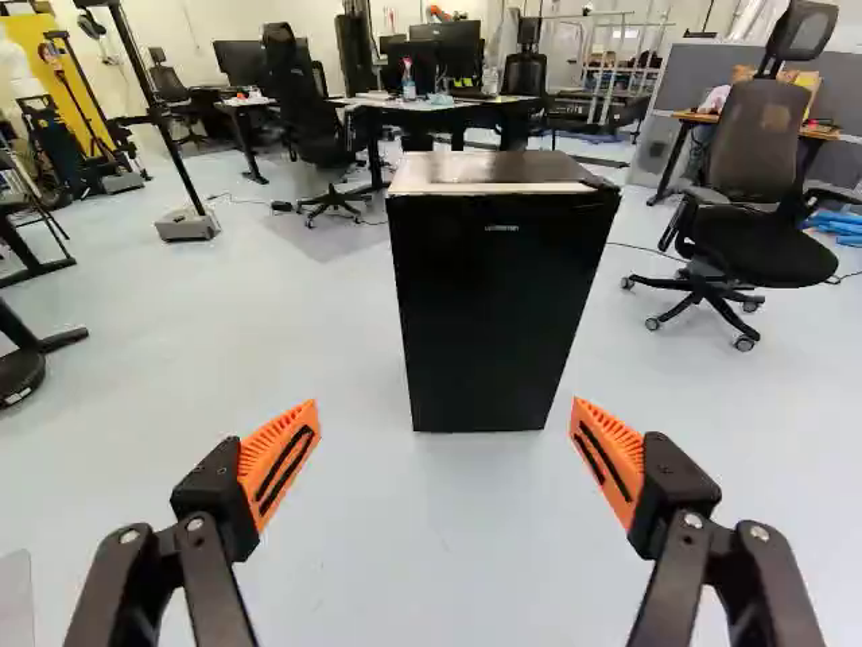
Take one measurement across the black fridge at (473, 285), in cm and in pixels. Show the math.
Physical size ~ 45.7 cm
Opposite edges: (396, 288), (591, 282)
Apparent size = sqrt((591 - 396)**2 + (288 - 282)**2) = 195 px
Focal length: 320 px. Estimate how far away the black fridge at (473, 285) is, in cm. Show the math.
Distance from the camera = focal length * physical size / apparent size = 320 * 45.7 / 195 = 75.0 cm
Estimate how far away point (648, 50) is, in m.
5.235
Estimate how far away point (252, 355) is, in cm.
143.8
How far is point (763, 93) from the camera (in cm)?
122.8
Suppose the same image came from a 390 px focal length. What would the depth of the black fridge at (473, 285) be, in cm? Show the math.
Distance from the camera = focal length * physical size / apparent size = 390 * 45.7 / 195 = 91.4 cm
